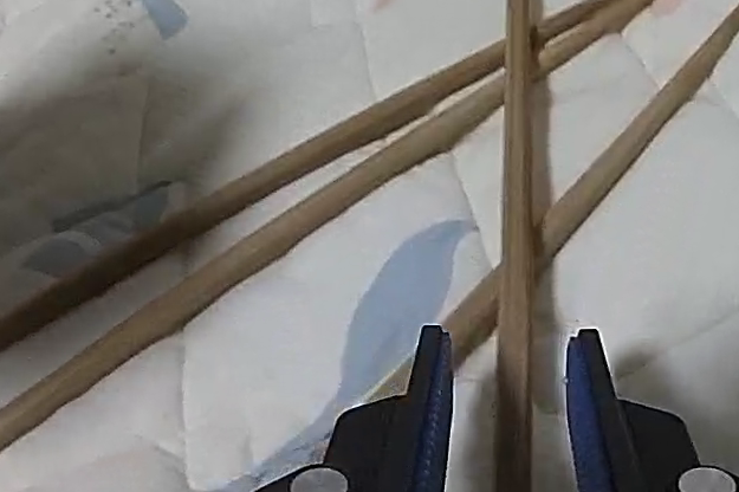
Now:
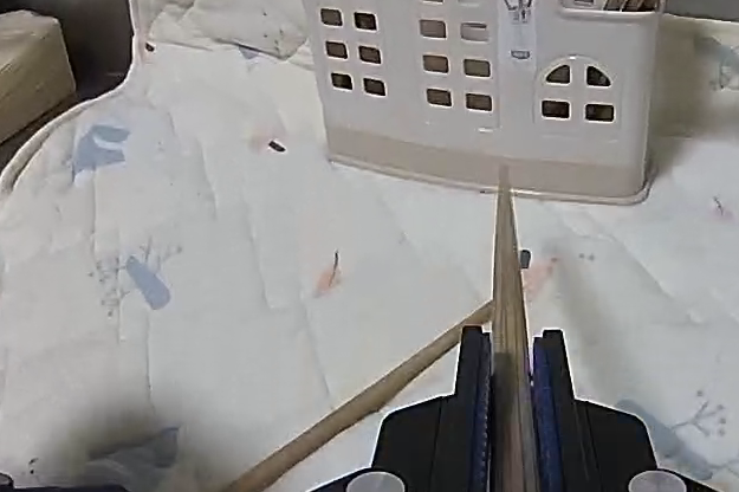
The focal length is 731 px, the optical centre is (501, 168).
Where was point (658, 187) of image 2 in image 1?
out of view
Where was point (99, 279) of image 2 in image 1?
[107, 14]
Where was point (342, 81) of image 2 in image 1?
out of view
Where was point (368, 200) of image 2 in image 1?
out of view
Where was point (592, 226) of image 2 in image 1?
out of view
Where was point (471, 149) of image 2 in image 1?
out of view
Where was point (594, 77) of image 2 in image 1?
out of view
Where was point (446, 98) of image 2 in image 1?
out of view
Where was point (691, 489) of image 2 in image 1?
on the gripper
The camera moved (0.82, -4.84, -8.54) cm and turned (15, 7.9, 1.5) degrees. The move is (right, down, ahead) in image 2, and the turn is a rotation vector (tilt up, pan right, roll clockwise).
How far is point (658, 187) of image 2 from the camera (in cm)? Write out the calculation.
In image 1: out of view, so can't triangulate
Estimated depth ≈ 39.7 cm
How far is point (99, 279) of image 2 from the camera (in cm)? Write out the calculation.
In image 1: (107, 14)
Lens distortion: too large to triangulate
Estimated depth ≈ 33.4 cm
